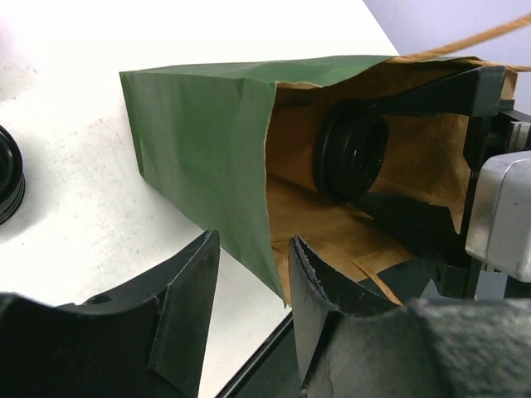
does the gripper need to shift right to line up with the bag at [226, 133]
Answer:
No.
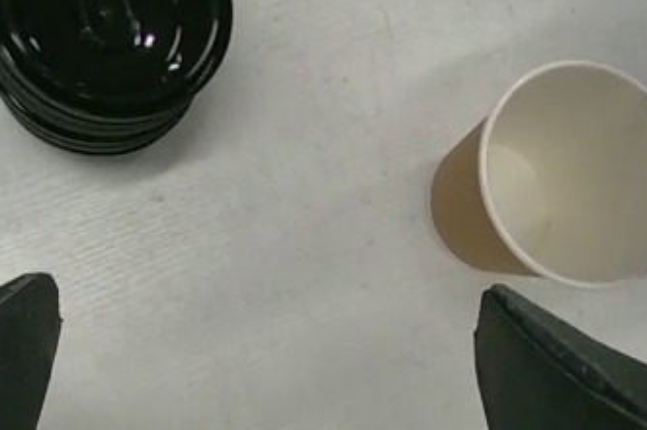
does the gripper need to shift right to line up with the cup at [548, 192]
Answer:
Yes.
